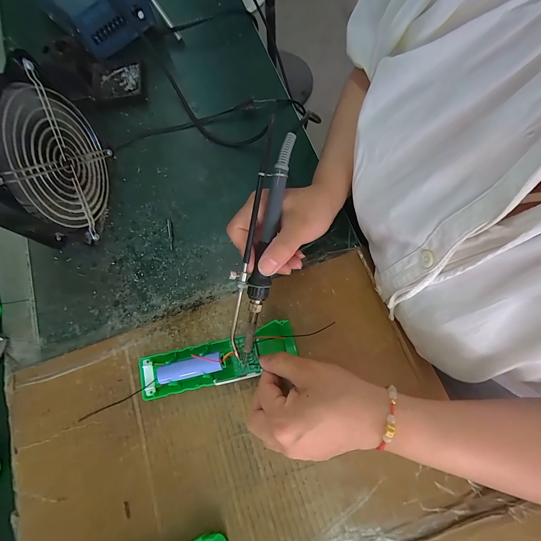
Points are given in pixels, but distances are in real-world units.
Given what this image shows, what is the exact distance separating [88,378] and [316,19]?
48.42 inches

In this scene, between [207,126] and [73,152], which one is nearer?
[73,152]

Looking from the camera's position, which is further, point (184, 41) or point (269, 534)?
point (184, 41)

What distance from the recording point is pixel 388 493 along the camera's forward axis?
258 millimetres

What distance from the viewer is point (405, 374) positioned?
27.9 cm

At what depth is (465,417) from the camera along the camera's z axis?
7.64 inches

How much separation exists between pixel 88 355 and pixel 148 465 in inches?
5.08

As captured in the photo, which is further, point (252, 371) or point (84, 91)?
point (84, 91)

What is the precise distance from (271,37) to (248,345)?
0.97 m

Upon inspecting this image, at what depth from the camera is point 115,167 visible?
359 mm

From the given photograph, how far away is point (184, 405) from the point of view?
0.947 feet

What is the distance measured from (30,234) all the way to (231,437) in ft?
0.95

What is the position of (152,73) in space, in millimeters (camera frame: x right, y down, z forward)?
(-165, -274, 392)

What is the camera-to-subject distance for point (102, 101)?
36.1 centimetres

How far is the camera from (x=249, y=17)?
0.41 meters

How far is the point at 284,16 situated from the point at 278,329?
3.265 ft

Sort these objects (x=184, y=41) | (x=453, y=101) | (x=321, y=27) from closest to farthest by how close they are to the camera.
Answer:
1. (x=453, y=101)
2. (x=184, y=41)
3. (x=321, y=27)

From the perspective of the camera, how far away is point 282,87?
0.56 meters

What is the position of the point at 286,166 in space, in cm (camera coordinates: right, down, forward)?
(1.4, -8.9, 24.0)

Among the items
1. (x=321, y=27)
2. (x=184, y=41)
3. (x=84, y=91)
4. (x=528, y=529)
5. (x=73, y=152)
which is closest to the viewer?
(x=528, y=529)

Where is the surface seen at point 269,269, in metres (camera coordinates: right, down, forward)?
(-0.001, -0.001, 0.243)

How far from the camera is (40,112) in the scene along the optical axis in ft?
0.82

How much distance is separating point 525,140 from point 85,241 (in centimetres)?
38.7
